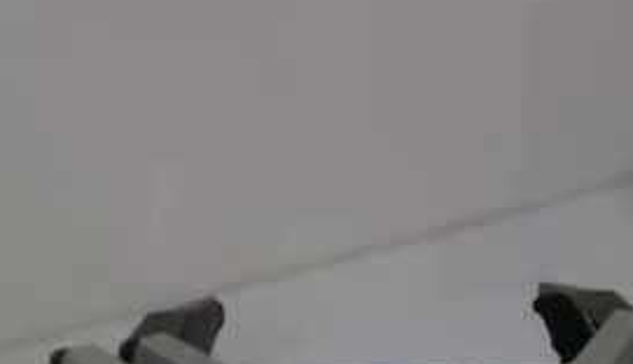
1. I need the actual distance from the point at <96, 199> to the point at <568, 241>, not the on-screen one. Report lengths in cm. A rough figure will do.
It's about 37 cm.
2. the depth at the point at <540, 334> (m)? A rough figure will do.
I'd say 0.44 m.
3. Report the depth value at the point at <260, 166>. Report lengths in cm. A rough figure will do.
62 cm.
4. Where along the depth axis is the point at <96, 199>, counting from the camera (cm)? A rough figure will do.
I'd say 64 cm.
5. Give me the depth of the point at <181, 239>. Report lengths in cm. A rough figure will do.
Depth: 65 cm.
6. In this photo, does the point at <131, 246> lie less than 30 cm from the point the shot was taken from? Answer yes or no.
no
